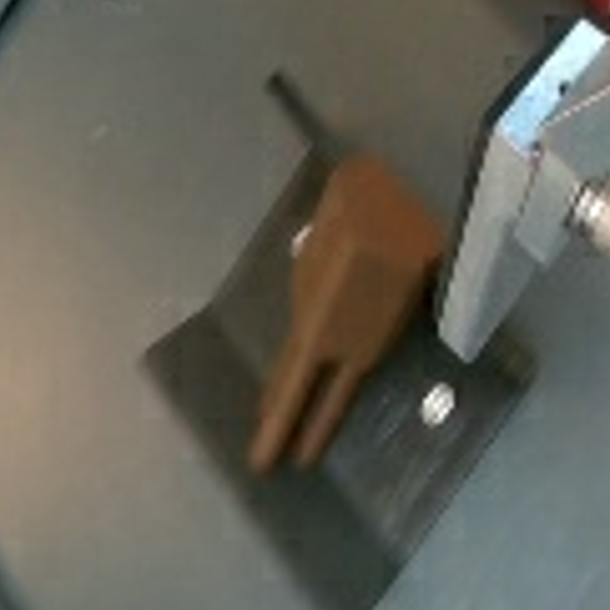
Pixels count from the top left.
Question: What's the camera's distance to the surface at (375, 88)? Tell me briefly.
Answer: Looks like 35.3 cm.

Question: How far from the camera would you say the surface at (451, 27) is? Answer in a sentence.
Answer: The surface at (451, 27) sits about 34.6 cm away.

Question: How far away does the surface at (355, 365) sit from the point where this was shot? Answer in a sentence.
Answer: I'd estimate 30.3 cm.

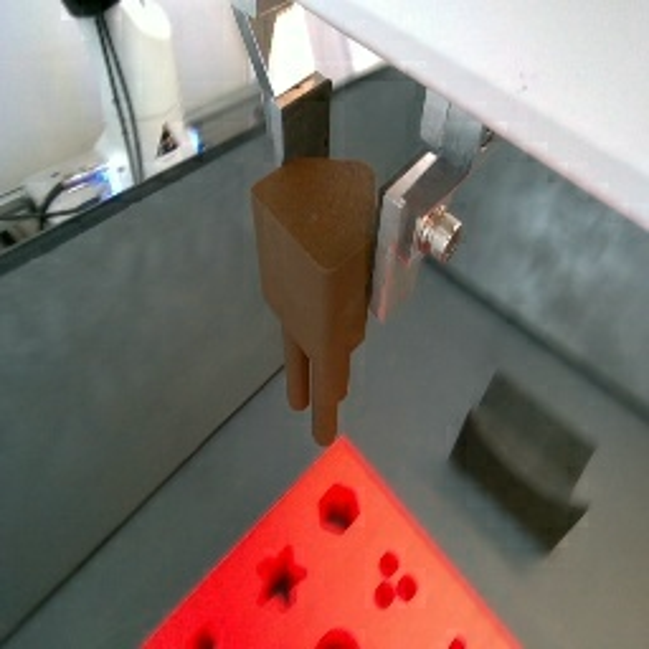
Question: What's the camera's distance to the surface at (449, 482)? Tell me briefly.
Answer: Looks like 44.4 cm.

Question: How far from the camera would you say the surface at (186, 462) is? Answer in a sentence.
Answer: The surface at (186, 462) sits about 43.9 cm away.

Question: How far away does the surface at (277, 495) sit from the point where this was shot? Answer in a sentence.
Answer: I'd estimate 42.6 cm.

